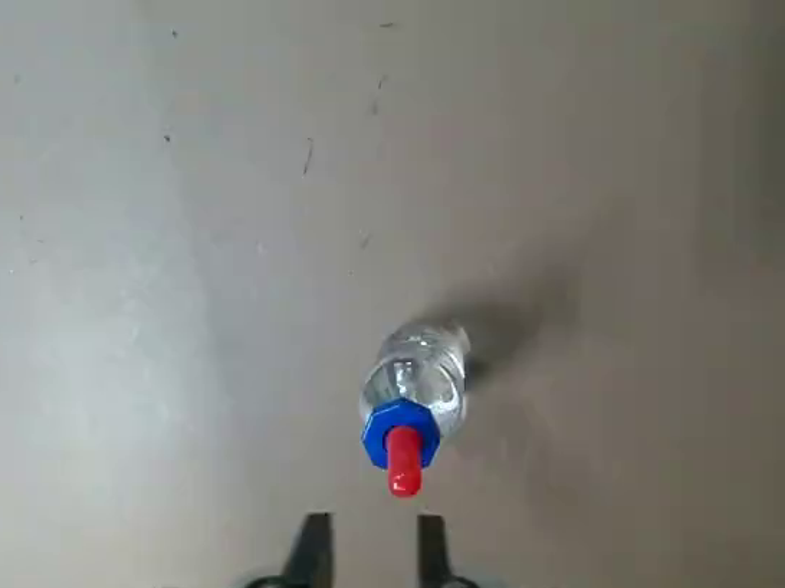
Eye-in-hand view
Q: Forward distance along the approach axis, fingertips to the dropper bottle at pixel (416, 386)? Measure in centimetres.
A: 12.9 cm.
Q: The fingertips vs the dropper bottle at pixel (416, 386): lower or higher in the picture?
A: Lower.
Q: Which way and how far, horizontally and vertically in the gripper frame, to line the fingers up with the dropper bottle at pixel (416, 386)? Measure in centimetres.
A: Right 1.3 cm, then up 2.0 cm.
